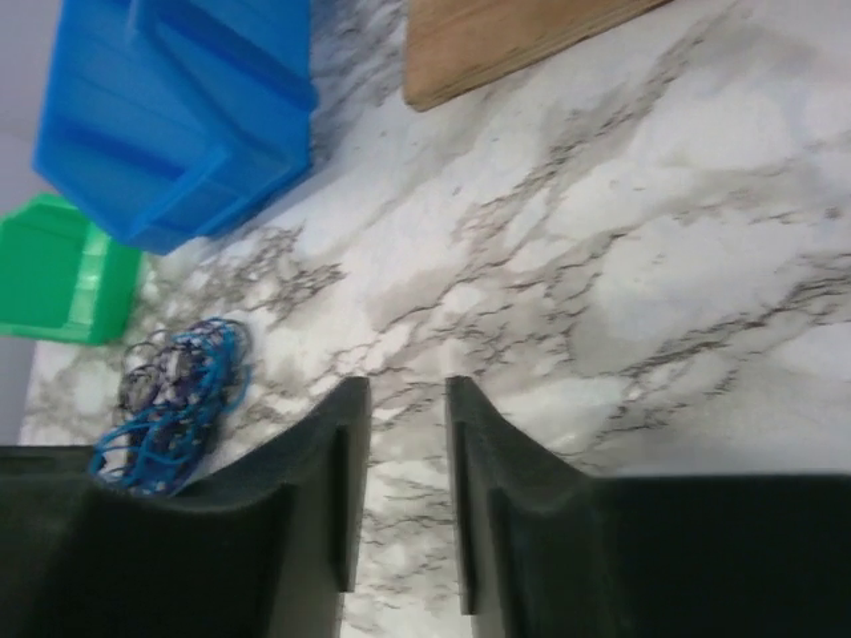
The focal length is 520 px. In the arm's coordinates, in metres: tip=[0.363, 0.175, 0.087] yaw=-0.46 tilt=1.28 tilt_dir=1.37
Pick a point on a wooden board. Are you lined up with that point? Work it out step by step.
Wooden board: pixel (466, 43)
Where the gripper would land if it went straight down: (533, 414)
Error right in the image: about -0.010 m
Error up in the image: about 0.173 m
Image right, in the arm's axes = (cos(yaw), sin(yaw)) = (cos(-0.46), sin(-0.46)) = (0.896, -0.444)
Image up, in the arm's axes = (-sin(yaw), cos(yaw)) = (0.444, 0.896)
Move = error right * image right + error up * image up = -0.010 * (0.896, -0.444) + 0.173 * (0.444, 0.896) = (0.068, 0.159) m
New position = tip + move = (0.363, 0.175) + (0.068, 0.159) = (0.431, 0.334) m
Length of the move = sqrt(0.068^2 + 0.159^2) = 0.173 m
Lined up (within 0.02 m)? 0.173 >= 0.02, so no
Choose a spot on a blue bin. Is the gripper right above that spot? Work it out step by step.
Blue bin: pixel (181, 100)
Where the gripper would land if it went straight down: (533, 414)
Error right in the image: about -0.134 m
Error up in the image: about 0.161 m
Image right, in the arm's axes = (cos(yaw), sin(yaw)) = (cos(-0.46), sin(-0.46)) = (0.896, -0.444)
Image up, in the arm's axes = (-sin(yaw), cos(yaw)) = (0.444, 0.896)
Move = error right * image right + error up * image up = -0.134 * (0.896, -0.444) + 0.161 * (0.444, 0.896) = (-0.049, 0.204) m
New position = tip + move = (0.363, 0.175) + (-0.049, 0.204) = (0.314, 0.379) m
Length of the move = sqrt((-0.049)^2 + 0.204^2) = 0.210 m
Lined up (within 0.02 m)? 0.210 >= 0.02, so no
